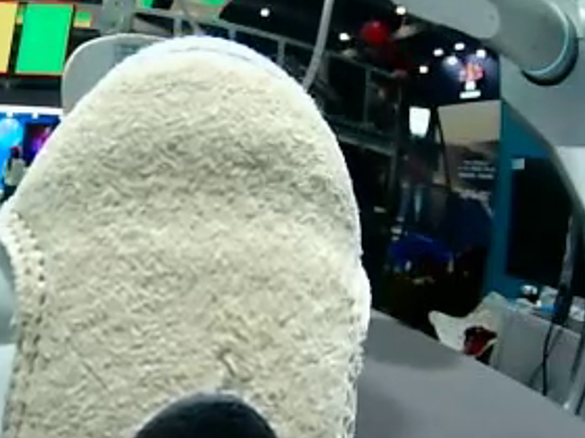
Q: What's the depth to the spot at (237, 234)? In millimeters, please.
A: 70 millimeters
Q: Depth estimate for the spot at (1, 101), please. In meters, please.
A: 4.24 meters
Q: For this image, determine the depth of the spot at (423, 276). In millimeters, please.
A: 3171 millimeters
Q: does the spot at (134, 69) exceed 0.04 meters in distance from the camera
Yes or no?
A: yes
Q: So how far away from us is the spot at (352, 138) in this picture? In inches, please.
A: 109 inches
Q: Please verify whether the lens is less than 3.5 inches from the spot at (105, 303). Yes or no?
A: yes
